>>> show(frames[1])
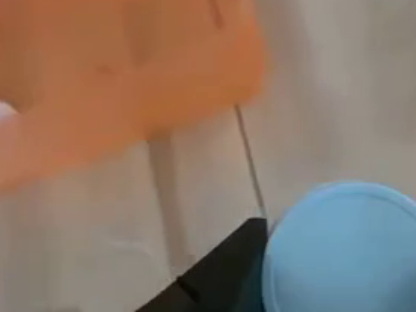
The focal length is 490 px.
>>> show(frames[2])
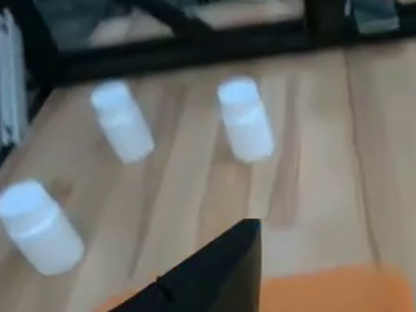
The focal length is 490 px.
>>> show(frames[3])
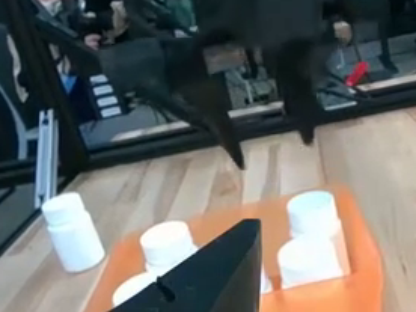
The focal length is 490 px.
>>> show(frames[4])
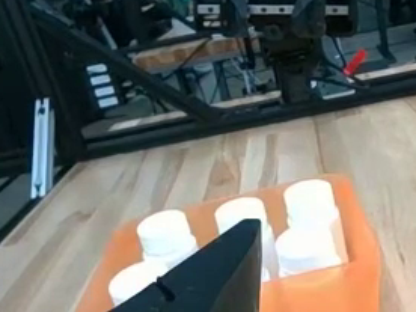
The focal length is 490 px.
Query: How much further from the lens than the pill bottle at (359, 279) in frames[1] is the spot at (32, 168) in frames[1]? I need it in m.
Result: The gap is 0.151 m.
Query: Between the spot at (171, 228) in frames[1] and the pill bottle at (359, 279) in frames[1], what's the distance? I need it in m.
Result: ~0.144 m
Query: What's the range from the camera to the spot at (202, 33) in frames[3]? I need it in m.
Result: 0.294 m from the camera.
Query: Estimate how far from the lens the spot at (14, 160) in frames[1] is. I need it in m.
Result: Around 0.218 m.
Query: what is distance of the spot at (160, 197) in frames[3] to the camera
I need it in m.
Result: Around 0.634 m.
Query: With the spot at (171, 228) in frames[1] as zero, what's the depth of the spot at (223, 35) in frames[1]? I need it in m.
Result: About -0.060 m.
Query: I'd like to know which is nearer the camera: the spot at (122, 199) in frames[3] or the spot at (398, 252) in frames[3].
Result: That would be the spot at (398, 252) in frames[3].
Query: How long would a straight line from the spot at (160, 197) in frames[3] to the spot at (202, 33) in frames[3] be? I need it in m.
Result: They're about 0.365 m apart.
